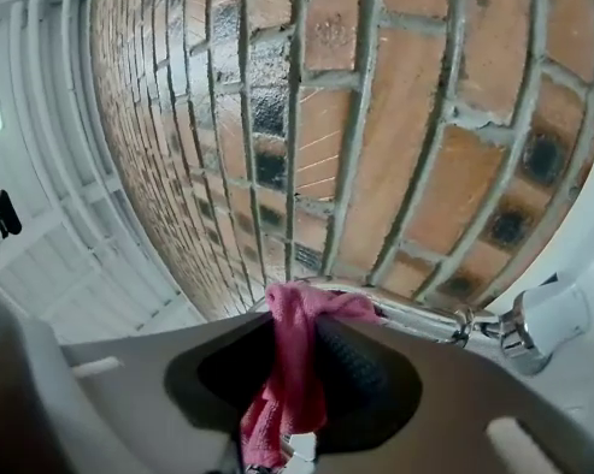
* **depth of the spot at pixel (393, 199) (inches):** 5.9
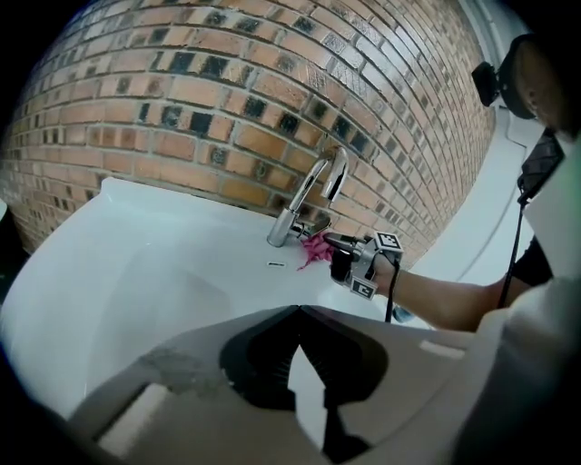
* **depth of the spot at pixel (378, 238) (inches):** 11.3
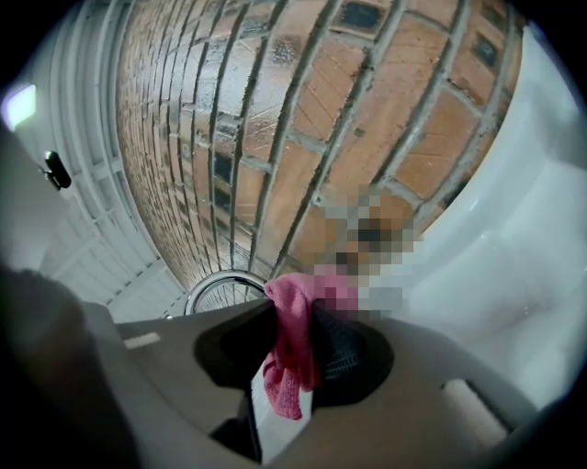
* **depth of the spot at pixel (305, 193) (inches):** 6.7
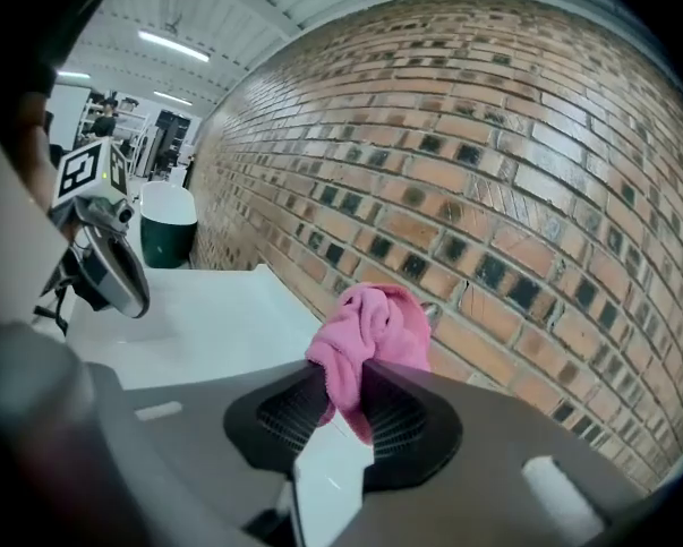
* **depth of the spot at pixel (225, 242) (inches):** 33.6
